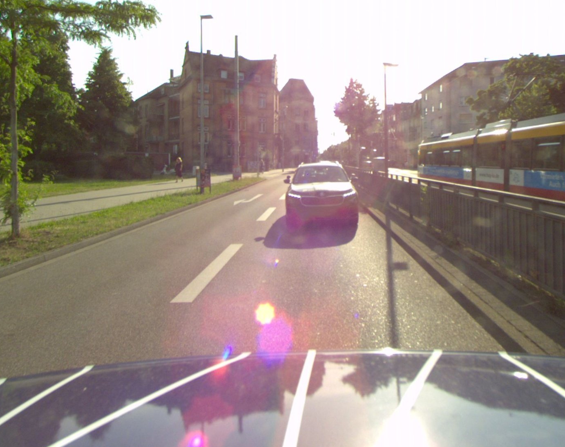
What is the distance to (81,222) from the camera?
10494mm

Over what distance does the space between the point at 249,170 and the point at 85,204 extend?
34.9 meters

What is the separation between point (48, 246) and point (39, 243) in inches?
14.4

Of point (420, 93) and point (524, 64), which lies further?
point (420, 93)

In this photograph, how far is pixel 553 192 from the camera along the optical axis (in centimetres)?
1225

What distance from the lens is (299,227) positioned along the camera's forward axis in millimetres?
9808

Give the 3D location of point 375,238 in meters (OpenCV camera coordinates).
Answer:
(2.01, 0.31, 7.95)

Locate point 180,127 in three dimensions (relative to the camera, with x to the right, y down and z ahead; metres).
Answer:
(-17.60, -16.81, 65.01)

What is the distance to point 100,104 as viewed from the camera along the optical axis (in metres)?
32.1

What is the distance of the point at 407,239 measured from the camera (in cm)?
712

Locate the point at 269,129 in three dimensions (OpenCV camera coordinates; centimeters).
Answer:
(-191, -1429, 5535)

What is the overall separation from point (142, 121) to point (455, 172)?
54.3 metres

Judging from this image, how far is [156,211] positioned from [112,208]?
1878 millimetres

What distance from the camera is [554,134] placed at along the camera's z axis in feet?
39.4

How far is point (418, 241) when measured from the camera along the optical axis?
22.5ft

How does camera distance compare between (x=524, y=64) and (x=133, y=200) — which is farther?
(x=524, y=64)

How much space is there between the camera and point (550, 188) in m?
12.4

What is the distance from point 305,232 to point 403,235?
243 centimetres

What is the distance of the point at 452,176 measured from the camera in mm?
21862

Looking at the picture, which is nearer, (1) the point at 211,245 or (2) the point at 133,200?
(1) the point at 211,245

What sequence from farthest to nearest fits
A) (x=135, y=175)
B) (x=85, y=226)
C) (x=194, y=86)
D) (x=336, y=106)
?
1. (x=194, y=86)
2. (x=135, y=175)
3. (x=336, y=106)
4. (x=85, y=226)

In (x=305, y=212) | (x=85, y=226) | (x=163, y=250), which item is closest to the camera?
(x=163, y=250)

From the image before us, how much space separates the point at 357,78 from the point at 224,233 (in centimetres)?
1602
